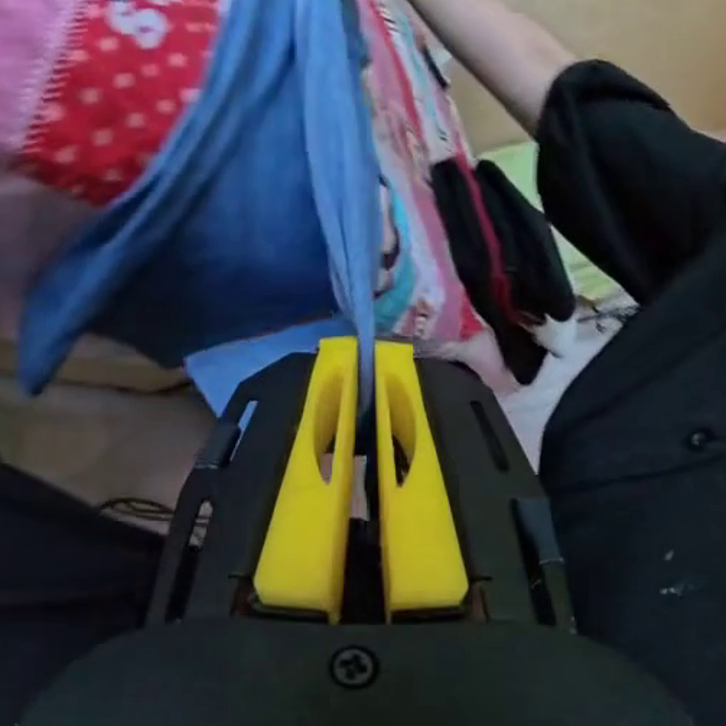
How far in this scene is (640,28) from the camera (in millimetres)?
1351

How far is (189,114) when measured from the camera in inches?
8.06

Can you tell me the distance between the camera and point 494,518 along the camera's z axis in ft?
0.24

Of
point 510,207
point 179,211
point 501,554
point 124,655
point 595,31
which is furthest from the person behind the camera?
point 595,31

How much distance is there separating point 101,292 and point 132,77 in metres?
0.13

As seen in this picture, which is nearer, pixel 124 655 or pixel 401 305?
pixel 124 655

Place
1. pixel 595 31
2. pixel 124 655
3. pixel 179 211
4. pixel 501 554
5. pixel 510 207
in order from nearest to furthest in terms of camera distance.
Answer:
pixel 124 655, pixel 501 554, pixel 179 211, pixel 510 207, pixel 595 31

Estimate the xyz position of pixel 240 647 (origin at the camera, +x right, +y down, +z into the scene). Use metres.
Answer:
(-0.018, 0.040, 0.049)

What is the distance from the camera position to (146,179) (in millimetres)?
198

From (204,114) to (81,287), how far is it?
13.1 centimetres

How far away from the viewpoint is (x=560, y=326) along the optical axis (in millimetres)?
900

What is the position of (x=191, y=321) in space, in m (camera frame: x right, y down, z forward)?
(-0.139, -0.033, 0.314)

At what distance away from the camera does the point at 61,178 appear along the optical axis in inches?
6.37

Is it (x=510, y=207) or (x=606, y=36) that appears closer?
(x=510, y=207)

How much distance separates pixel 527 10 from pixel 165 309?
210.4 cm

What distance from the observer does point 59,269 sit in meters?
0.22

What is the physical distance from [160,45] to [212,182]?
0.309 ft

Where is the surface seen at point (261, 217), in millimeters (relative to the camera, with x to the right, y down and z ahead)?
(-72, -103, 275)

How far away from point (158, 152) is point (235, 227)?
7.8 cm

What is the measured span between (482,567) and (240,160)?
0.883 feet

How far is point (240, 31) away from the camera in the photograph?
228 millimetres

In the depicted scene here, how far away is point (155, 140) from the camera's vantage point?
0.19m

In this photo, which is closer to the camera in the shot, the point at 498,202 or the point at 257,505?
the point at 257,505
